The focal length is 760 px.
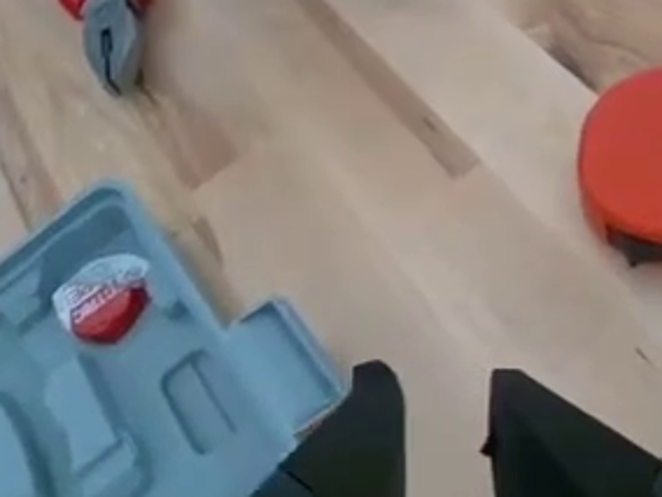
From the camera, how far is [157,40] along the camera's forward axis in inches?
13.14

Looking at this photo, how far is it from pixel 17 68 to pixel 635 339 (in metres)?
0.292

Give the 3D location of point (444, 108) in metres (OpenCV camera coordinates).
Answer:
(0.040, -0.049, 0.268)

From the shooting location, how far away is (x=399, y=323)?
236mm

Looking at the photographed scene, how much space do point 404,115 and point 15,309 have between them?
154mm

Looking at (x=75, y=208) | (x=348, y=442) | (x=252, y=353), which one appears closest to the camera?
(x=348, y=442)

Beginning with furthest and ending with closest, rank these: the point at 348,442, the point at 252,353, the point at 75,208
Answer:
the point at 75,208
the point at 252,353
the point at 348,442

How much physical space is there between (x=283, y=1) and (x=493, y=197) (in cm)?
13.4

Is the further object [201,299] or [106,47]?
[106,47]

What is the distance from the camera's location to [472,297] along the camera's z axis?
0.232 metres

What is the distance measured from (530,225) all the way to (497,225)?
0.034 feet

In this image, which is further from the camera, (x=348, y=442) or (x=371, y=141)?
(x=371, y=141)

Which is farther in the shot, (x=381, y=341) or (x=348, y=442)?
(x=381, y=341)

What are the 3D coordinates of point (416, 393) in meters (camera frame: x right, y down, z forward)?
(0.026, 0.043, 0.224)

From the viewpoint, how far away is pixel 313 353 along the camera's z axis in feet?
0.695

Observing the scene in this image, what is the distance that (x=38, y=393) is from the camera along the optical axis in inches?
10.18

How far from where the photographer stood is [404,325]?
23.5cm

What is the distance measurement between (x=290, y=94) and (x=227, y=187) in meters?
0.044

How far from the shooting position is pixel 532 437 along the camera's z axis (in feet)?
0.274

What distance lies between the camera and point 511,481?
93 mm

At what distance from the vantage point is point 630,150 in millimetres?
213

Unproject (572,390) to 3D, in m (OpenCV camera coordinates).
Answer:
(0.068, 0.040, 0.209)

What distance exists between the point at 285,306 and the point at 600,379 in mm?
92
